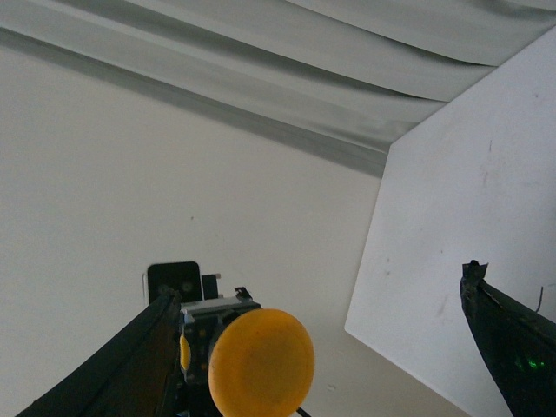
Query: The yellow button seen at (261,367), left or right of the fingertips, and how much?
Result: left by 0.013 m
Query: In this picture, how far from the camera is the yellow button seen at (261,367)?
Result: 0.110 m
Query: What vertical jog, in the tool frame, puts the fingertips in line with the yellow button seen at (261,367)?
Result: down by 0.028 m
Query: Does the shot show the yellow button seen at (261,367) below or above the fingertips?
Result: below
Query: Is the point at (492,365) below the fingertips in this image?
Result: yes
